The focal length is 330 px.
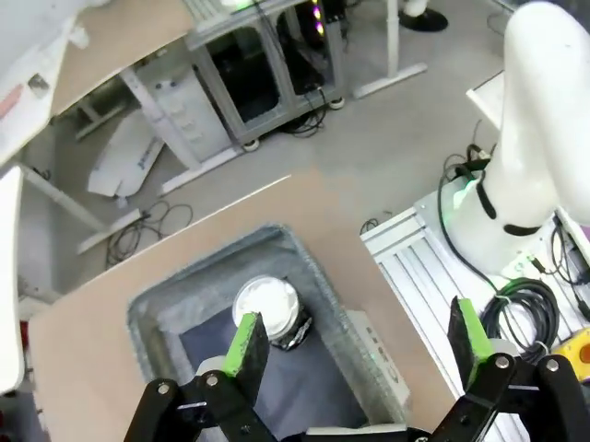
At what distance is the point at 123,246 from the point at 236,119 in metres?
0.830

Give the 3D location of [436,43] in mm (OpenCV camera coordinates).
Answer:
(898, -1164, 1779)

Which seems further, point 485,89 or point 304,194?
point 485,89

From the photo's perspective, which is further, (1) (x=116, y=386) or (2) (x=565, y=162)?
(1) (x=116, y=386)

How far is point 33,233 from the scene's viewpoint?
4.915ft

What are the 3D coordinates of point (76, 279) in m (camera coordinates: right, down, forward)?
(-1.158, 0.282, 1.484)

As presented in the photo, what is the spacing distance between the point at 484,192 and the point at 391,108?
4.414 ft

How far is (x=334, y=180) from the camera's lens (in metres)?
1.458

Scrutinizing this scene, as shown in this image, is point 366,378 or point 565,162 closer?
point 565,162

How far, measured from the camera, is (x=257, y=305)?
271 millimetres

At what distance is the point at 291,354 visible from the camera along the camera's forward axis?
37.1 cm

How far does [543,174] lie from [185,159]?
1.491 meters

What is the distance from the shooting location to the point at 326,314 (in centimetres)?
37.5

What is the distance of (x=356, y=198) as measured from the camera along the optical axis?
4.596 feet

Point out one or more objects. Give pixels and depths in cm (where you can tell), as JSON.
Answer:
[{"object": "basket", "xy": [176, 290], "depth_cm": 37.7}, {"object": "can", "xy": [269, 308]}]

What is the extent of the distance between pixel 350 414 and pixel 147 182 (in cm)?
164.3

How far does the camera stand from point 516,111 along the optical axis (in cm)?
27.8

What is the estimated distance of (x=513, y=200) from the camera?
334 millimetres
